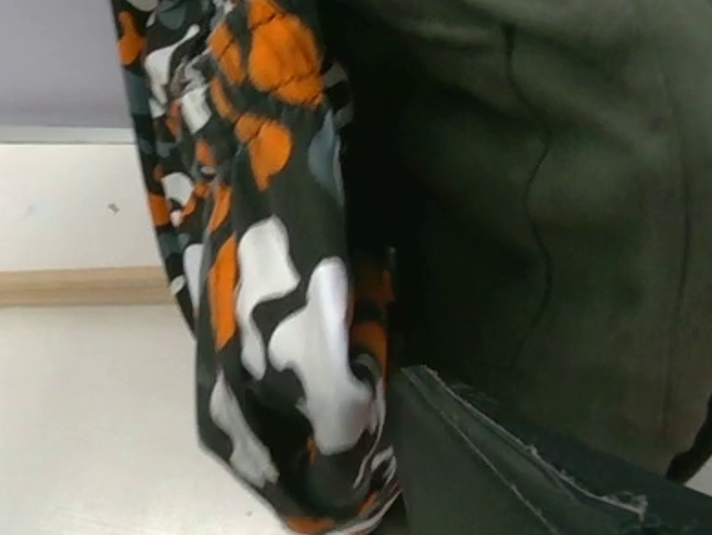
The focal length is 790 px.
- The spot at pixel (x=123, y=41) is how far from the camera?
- about 16.7 inches
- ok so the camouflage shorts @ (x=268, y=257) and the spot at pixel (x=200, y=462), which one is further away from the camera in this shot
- the spot at pixel (x=200, y=462)
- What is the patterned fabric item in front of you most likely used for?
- Wearing as clothing
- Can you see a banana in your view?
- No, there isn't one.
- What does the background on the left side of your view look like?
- A pale, whitish surface with a tan strip
